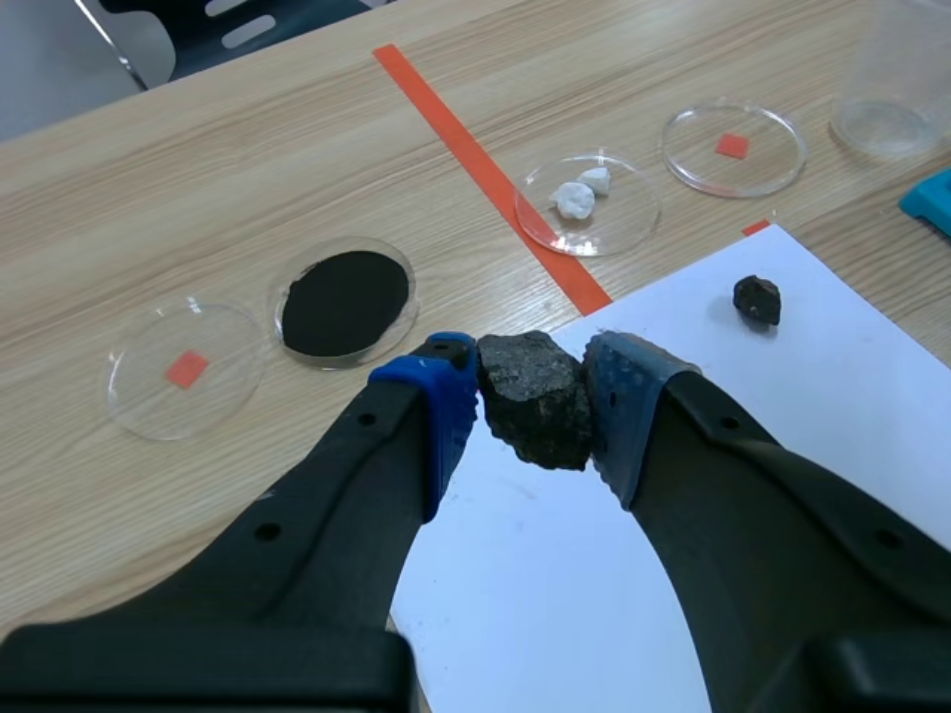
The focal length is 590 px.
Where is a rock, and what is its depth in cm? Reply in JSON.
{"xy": [535, 401], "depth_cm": 13.6}
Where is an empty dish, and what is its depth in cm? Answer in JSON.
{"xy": [147, 398], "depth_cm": 33.0}
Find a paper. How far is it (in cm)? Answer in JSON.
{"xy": [593, 581], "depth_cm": 25.6}
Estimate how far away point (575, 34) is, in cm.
49.3
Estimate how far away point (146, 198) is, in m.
0.427
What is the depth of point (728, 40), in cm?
47.1
